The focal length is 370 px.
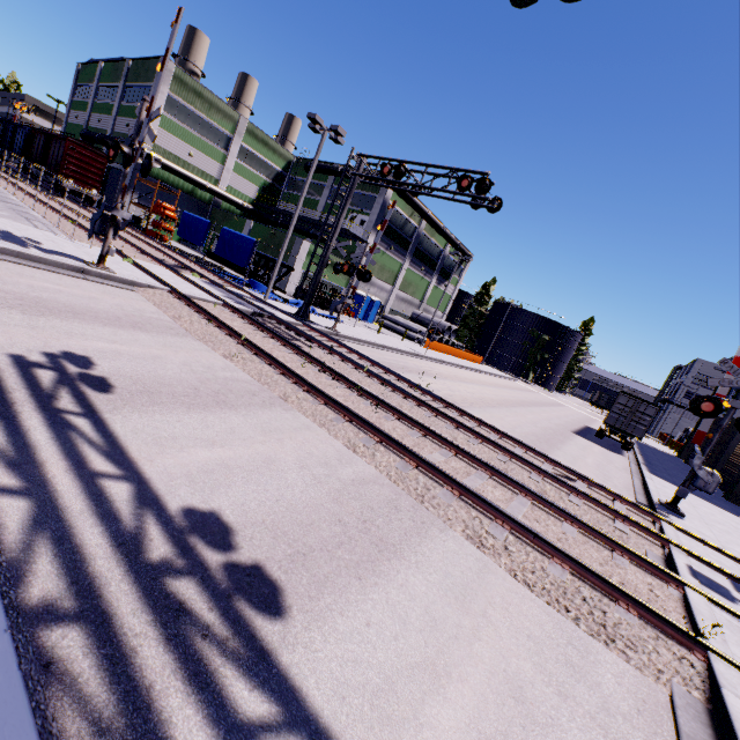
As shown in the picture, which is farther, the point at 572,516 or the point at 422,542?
the point at 572,516

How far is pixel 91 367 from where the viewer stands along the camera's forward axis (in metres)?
5.86

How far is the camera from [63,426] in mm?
4238

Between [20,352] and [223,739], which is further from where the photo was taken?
[20,352]

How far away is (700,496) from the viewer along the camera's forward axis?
17.6 m

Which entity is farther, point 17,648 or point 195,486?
point 195,486

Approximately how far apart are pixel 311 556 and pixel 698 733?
4.17 metres

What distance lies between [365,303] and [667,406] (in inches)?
2484

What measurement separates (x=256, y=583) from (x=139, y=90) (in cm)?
4894

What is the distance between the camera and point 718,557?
29.6ft

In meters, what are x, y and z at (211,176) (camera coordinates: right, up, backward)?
(-17.23, 20.99, -40.09)

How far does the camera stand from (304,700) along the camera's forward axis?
255 centimetres

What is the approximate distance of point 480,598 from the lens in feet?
14.3

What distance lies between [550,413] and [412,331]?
61.8 ft

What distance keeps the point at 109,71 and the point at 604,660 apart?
60.1 metres

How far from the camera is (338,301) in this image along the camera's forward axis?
20281mm

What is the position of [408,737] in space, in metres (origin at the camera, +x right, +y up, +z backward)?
(0.27, -2.58, -2.60)

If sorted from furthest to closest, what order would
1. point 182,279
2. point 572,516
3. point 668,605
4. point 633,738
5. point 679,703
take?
point 182,279 → point 572,516 → point 668,605 → point 679,703 → point 633,738

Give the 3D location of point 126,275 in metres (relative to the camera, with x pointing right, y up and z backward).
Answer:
(-8.03, 3.11, -12.21)

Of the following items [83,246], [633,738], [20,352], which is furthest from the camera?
[83,246]

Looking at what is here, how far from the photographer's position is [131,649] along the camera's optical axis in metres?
2.42

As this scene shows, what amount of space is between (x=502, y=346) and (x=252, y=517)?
7351 centimetres

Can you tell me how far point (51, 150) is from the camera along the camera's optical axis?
32.9m
